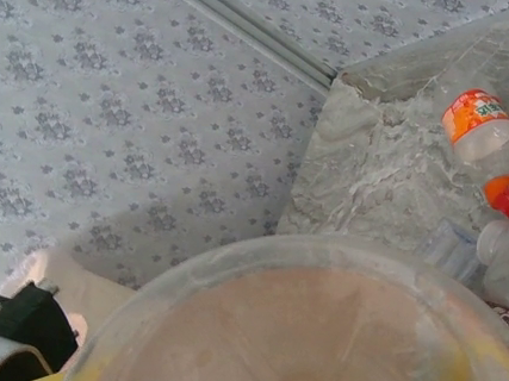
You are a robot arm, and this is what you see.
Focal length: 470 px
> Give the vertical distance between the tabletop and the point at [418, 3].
Its height is 4.6 centimetres.
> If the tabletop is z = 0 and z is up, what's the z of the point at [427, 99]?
It's 0.0 centimetres up.
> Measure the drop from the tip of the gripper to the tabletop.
The tips are 29.9 centimetres up.
